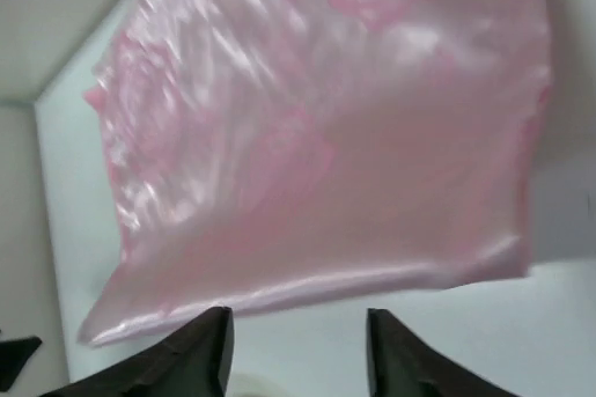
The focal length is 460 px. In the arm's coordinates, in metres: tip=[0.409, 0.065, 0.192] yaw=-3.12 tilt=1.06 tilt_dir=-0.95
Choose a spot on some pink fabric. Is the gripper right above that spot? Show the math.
Pink fabric: at (314, 141)
Spot straight below the gripper: (509, 278)
Gap right in the picture: about -0.156 m
Gap up in the picture: about 0.098 m
Picture right, in the arm's axes = (cos(yaw), sin(yaw)) = (cos(-3.12), sin(-3.12)) = (-1.000, -0.022)
Picture up, in the arm's axes = (-sin(yaw), cos(yaw)) = (0.022, -1.000)
Move = gap right * picture right + gap up * picture up = -0.156 * (-1.000, -0.022) + 0.098 * (0.022, -1.000) = (0.158, -0.095) m
Target = tip + move = (0.409, 0.065) + (0.158, -0.095) = (0.567, -0.030) m
Length of the move = sqrt(0.158^2 + (-0.095)^2) = 0.184 m
Lined up (within 0.02 m)? 0.184 >= 0.02, so no
